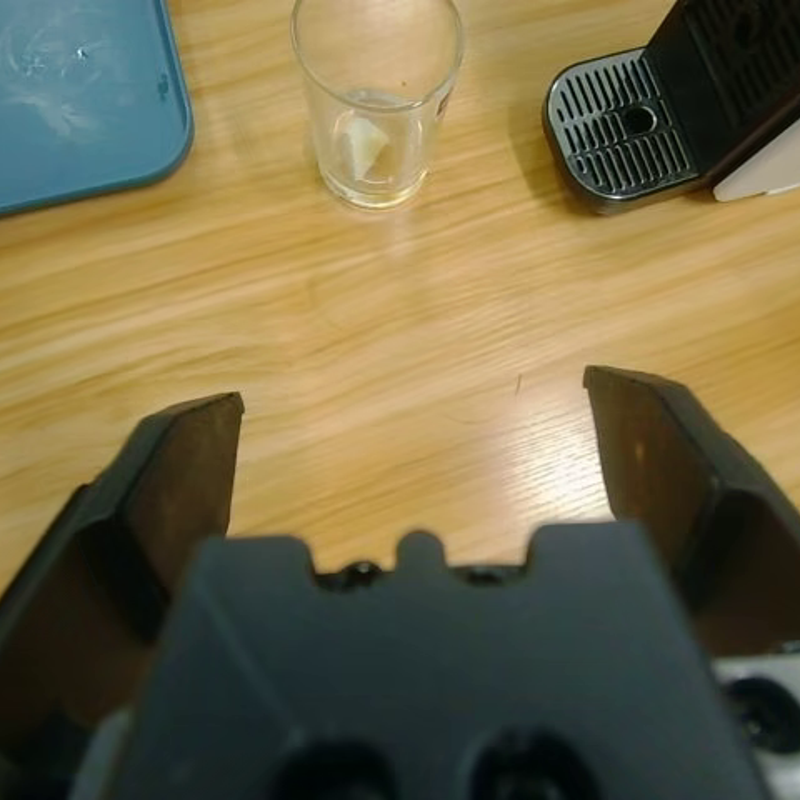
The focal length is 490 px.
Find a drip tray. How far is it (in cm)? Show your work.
Position in the image: (622, 150)
Edge pixels: (585, 62), (643, 204)
Apparent span = sqrt((643 - 585)^2 + (204 - 62)^2) = 153 px
Physical span: about 8.7 cm
Distance from the camera = focal length * physical span / apparent span = 490 * 8.7 / 153 = 27.9 cm
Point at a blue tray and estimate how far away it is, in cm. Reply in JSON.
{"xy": [4, 107], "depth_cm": 26.5}
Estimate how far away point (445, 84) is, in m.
0.204
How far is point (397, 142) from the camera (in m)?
0.225
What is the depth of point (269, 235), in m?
0.278
